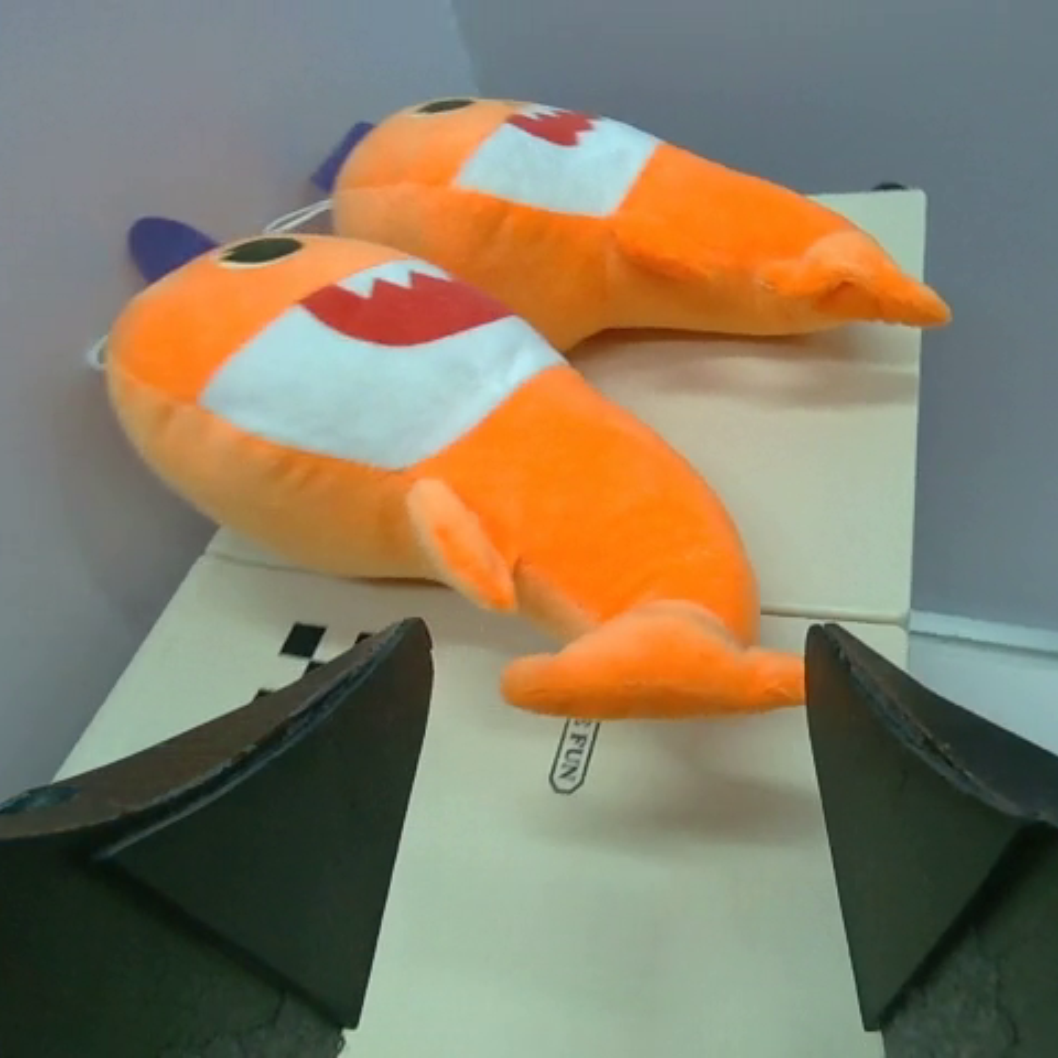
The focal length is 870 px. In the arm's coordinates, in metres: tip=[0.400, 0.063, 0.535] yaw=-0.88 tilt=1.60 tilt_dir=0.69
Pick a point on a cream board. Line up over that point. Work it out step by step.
Cream board: pixel (646, 913)
Going straight down, the gripper lands at: (682, 841)
Offset right in the image ≈ -0.009 m
Offset up in the image ≈ -0.017 m
Image right, in the arm's axes = (cos(yaw), sin(yaw)) = (cos(-0.88), sin(-0.88)) = (0.637, -0.771)
Image up, in the arm's axes = (-sin(yaw), cos(yaw)) = (0.771, 0.637)
Move = offset right × image right + offset up × image up = -0.009 × (0.637, -0.771) + (-0.017) × (0.771, 0.637) = (-0.019, -0.004) m
New position = tip + move = (0.400, 0.063) + (-0.019, -0.004) = (0.381, 0.059) m
Distance to move = √((-0.019)² + (-0.004)²) = 0.019 m
Lined up before moving (within 0.02 m)? 0.019 < 0.02, so yes
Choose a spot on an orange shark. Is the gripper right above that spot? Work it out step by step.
Orange shark: pixel (589, 221)
Going straight down, the gripper lands at: (682, 841)
Offset right in the image ≈ -0.023 m
Offset up in the image ≈ 0.190 m
Image right, in the arm's axes = (cos(yaw), sin(yaw)) = (cos(-0.88), sin(-0.88)) = (0.637, -0.771)
Image up, in the arm's axes = (-sin(yaw), cos(yaw)) = (0.771, 0.637)
Move = offset right × image right + offset up × image up = -0.023 × (0.637, -0.771) + 0.190 × (0.771, 0.637) = (0.132, 0.139) m
New position = tip + move = (0.400, 0.063) + (0.132, 0.139) = (0.532, 0.202) m
Distance to move = √(0.132² + 0.139²) = 0.192 m
Lined up (within 0.02 m)? 0.192 ≥ 0.02, so no
